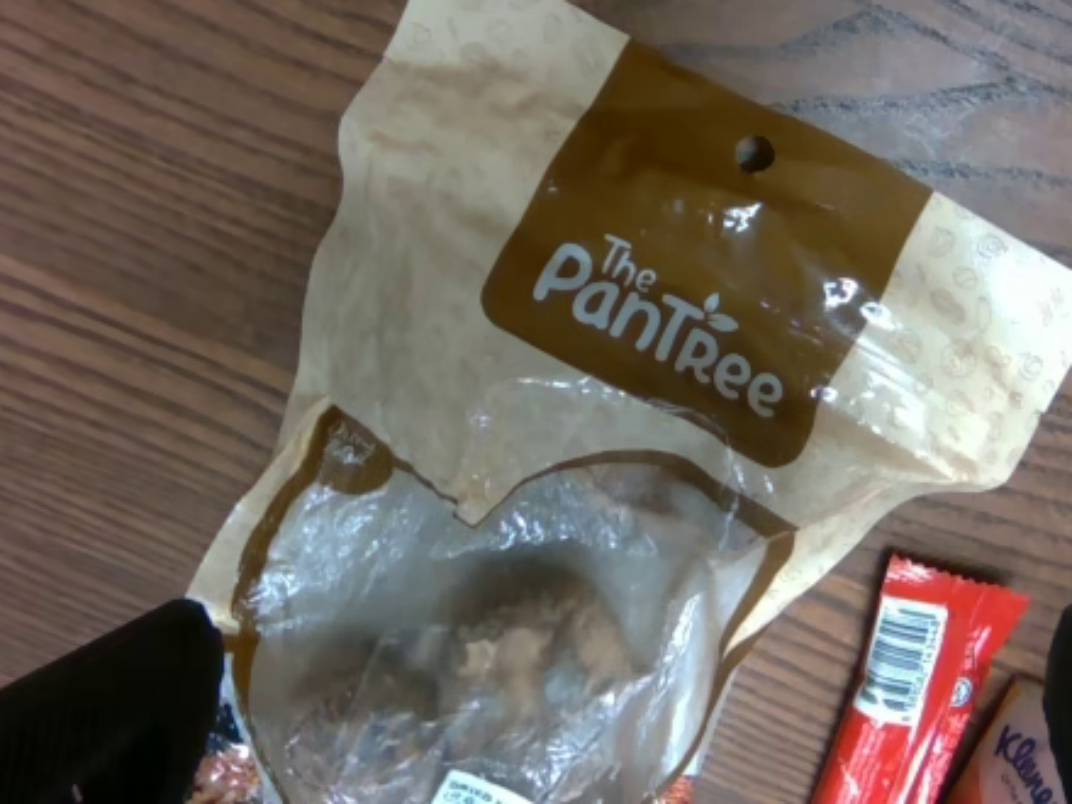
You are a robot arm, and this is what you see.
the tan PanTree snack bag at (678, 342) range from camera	15 cm
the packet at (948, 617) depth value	19 cm
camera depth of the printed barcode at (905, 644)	19 cm
